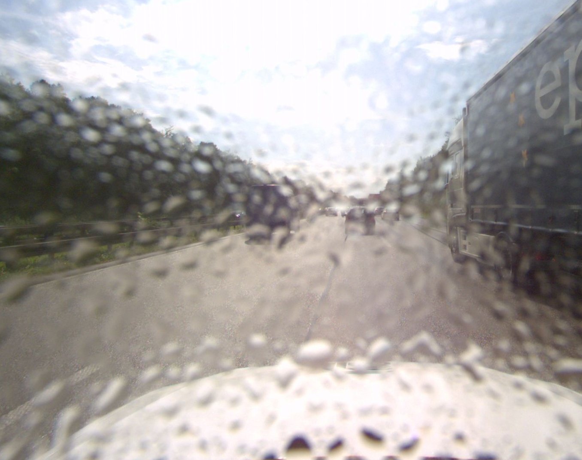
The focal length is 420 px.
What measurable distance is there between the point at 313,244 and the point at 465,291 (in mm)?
10366

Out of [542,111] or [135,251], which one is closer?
[542,111]

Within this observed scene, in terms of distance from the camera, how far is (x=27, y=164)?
52.1m

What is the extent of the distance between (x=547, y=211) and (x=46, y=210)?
55963 millimetres

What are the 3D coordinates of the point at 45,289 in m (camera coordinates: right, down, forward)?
(-4.51, 1.08, 8.73)

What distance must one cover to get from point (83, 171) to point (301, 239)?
4671 centimetres

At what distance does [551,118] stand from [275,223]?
1486 cm

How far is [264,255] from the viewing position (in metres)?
13.4

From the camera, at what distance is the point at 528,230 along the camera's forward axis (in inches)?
254

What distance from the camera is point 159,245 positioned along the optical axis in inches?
667

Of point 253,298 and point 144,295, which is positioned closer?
point 253,298

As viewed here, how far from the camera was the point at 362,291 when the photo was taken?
736 cm

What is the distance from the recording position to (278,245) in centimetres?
1694

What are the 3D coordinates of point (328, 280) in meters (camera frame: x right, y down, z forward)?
(0.83, 1.01, 8.52)

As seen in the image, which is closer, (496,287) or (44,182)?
(496,287)

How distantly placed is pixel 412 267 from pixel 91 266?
8669mm

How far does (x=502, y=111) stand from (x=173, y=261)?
9598 millimetres

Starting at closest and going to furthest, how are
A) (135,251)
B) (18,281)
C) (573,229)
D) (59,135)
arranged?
1. (573,229)
2. (18,281)
3. (135,251)
4. (59,135)

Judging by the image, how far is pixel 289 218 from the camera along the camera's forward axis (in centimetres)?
2088

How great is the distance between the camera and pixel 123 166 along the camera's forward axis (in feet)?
215

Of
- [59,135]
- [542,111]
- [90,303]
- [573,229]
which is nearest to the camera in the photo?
[573,229]

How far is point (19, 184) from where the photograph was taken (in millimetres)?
55207

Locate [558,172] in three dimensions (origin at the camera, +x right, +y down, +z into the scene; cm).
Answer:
(357, -74, 505)
